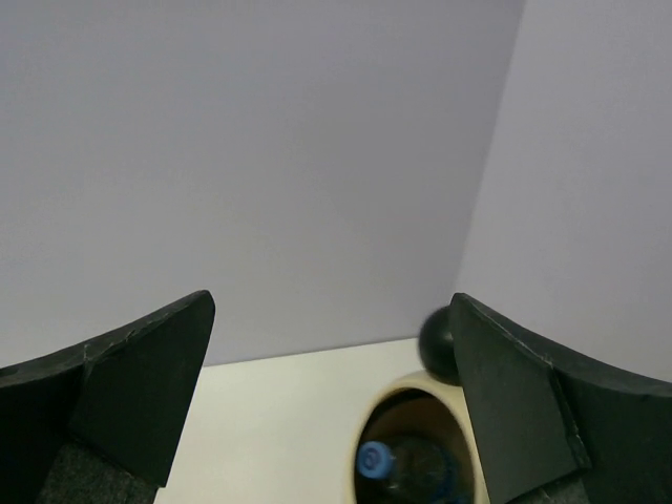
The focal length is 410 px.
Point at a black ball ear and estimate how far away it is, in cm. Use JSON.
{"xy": [436, 341], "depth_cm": 36.0}
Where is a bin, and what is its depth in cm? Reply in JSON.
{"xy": [380, 420], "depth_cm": 41.6}
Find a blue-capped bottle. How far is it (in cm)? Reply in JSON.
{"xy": [374, 460], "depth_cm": 38.7}
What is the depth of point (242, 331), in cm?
72.0
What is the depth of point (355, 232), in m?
0.64
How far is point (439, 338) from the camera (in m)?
0.36
